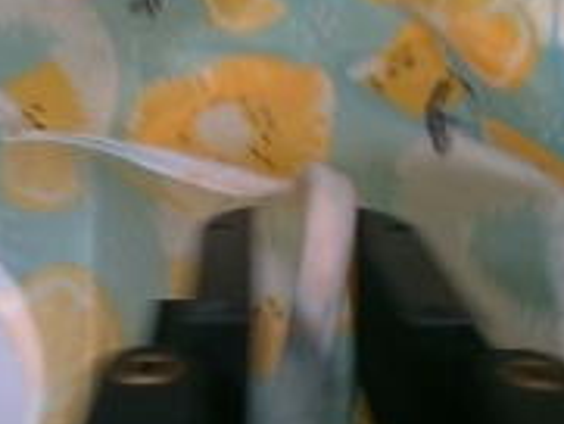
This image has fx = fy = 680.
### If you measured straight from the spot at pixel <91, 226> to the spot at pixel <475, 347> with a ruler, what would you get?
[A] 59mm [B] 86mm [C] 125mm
B

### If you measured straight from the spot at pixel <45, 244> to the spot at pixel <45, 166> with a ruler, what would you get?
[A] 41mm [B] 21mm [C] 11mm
B

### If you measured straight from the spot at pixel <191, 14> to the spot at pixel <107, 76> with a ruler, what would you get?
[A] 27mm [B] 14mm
A

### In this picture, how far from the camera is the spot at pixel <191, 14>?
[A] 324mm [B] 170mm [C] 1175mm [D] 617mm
B

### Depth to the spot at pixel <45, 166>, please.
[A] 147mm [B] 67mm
A

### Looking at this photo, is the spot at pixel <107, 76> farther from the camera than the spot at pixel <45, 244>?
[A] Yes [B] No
A

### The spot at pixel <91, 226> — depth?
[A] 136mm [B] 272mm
A

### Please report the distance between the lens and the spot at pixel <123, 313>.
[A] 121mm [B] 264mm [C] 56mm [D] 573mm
A

